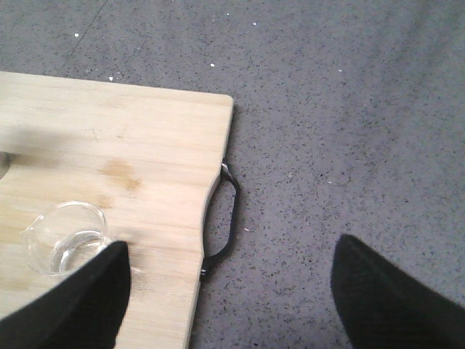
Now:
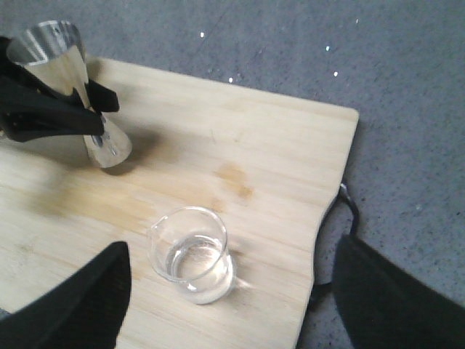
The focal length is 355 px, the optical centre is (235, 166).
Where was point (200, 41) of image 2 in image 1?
[75, 42]
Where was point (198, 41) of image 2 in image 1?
[73, 42]
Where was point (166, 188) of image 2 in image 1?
[49, 194]
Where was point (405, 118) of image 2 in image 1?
[275, 99]
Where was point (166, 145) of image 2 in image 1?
[45, 150]
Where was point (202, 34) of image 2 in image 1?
[76, 35]
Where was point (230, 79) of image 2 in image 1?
[110, 78]
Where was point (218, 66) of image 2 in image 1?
[96, 66]
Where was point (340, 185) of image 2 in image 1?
[221, 165]
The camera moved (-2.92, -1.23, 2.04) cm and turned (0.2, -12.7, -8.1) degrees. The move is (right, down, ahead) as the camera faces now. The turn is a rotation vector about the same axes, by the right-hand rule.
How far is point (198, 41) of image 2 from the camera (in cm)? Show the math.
In image 1: (73, 42)
Lens distortion: small
Corrected for the turn = (73, 42) rotated by (-0.2, 12.7, 8.1) degrees = (178, 37)
Shift in x = 178 − 198 = -20 px
Pixels from centre = 178 − 235 = -57 px
Depth = (focal length × move right − pixels from centre × move ahead) / shift = (355 × (-2.92) − (-57) × 2.04) / (-20) = (-1036.6 − (-116.28)) / (-20) = -920.32 / (-20) = 46.0 cm
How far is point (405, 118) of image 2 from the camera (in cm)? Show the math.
In image 1: (275, 99)
Lens distortion: small
Corrected for the turn = (275, 99) rotated by (-0.2, 12.7, 8.1) degrees = (368, 109)
Shift in x = 368 − 405 = -37 px
Pixels from centre = 368 − 235 = 133 px
Depth = (focal length × move right − pixels from centre × move ahead) / shift = (355 × (-2.92) − 133 × 2.04) / (-37) = (-1036.6 − 271.32) / (-37) = -1307.92 / (-37) = 35.3 cm
